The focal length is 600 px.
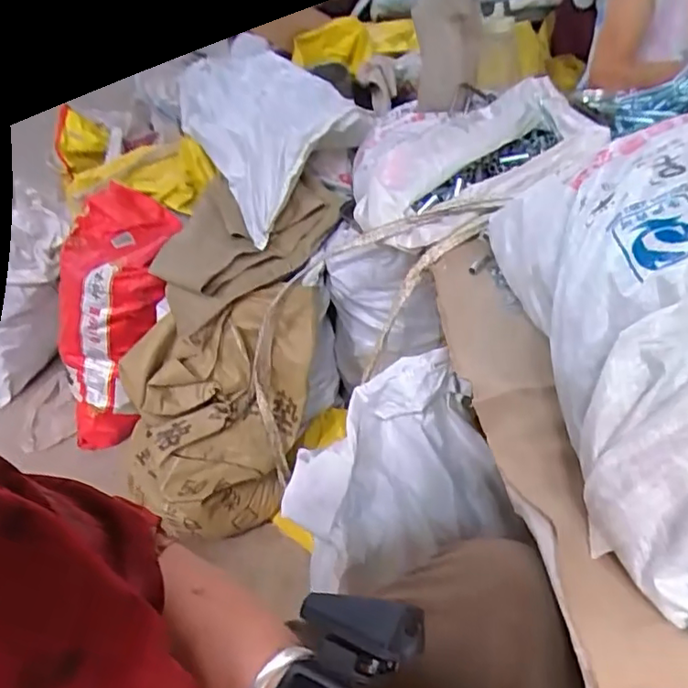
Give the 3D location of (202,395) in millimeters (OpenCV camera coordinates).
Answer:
(-240, 88, 1011)

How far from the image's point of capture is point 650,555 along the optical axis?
0.377 meters

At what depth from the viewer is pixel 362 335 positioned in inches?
42.58

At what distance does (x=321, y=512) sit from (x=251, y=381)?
34.0cm

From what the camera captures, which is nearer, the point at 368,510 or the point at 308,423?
the point at 368,510

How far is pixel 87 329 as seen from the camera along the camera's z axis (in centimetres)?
111.8

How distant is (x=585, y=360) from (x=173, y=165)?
3.289ft

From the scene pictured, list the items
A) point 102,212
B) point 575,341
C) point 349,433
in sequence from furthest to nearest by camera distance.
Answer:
1. point 102,212
2. point 349,433
3. point 575,341

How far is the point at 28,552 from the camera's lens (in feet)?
0.773

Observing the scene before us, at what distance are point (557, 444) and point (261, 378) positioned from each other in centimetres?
61.2

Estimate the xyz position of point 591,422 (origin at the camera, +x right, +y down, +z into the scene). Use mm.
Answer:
(169, 54, 408)

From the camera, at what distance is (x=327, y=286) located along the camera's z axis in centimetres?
106.4

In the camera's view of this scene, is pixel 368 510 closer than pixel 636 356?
No

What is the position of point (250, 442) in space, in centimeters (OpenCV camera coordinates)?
(-15.9, 16.7, 101.1)

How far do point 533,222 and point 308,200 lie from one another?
0.560 m

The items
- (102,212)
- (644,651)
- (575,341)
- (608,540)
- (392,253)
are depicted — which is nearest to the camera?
(644,651)

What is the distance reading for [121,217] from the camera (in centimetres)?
111.9

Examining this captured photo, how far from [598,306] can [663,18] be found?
5.392 feet

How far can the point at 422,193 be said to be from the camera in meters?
0.874

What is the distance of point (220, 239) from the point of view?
3.475 ft

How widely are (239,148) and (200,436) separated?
20.31 inches

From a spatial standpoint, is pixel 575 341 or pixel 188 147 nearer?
pixel 575 341

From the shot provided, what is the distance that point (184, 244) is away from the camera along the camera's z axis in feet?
3.555
